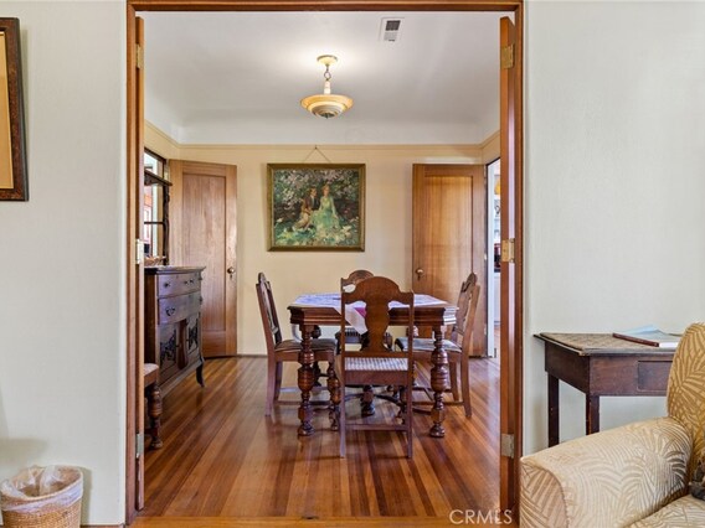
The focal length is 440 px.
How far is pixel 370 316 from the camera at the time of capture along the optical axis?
7.97ft

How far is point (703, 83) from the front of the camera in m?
1.78

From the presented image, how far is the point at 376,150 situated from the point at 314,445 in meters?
3.37

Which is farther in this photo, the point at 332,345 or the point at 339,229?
the point at 339,229

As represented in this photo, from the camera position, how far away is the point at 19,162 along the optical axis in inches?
63.4

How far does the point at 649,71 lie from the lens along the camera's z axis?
5.83 ft

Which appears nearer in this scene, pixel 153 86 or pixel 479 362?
pixel 153 86

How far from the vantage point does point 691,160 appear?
1.77 m

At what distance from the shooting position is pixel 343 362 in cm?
241

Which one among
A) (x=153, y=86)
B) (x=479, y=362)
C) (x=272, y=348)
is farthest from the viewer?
(x=479, y=362)

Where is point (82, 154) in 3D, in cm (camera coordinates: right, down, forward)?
(-104, -42, 164)

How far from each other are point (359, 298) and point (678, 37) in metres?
1.74

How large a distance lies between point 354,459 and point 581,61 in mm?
2117

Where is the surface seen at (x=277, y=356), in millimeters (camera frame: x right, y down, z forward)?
(-499, 612, 2884)

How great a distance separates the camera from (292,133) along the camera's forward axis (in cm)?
486

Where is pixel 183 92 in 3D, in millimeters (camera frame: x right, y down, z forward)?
(-1554, -1574, 3956)

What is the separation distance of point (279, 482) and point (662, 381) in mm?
1612

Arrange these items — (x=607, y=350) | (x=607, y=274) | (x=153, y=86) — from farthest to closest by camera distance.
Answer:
(x=153, y=86), (x=607, y=274), (x=607, y=350)

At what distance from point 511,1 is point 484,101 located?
8.70ft

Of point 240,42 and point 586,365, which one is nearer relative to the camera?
point 586,365

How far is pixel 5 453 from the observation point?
1.62m

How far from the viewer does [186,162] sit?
4415 millimetres

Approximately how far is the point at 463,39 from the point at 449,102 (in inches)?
50.1
